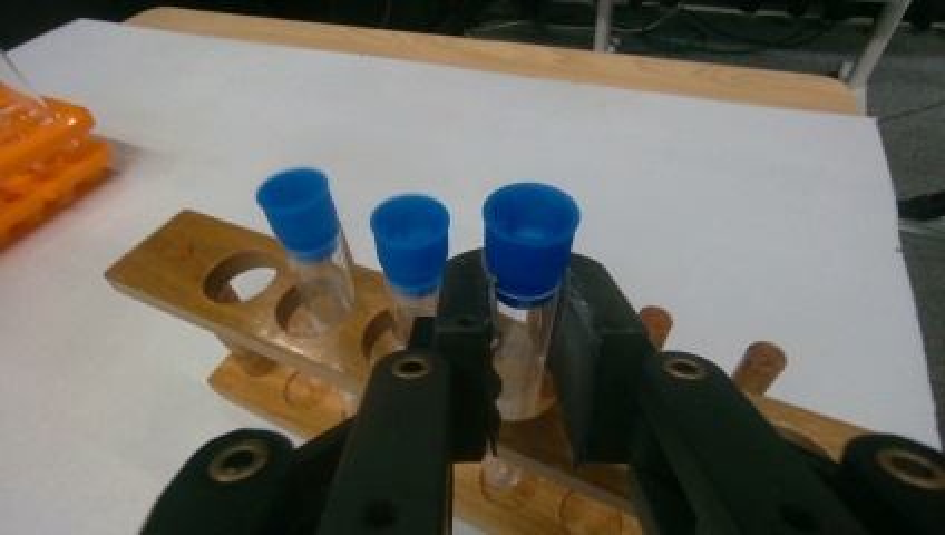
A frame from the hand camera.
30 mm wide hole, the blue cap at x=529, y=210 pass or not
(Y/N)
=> Y.
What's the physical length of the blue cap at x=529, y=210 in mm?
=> 19 mm.
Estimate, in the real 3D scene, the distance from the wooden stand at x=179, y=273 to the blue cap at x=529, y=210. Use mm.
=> 126 mm.
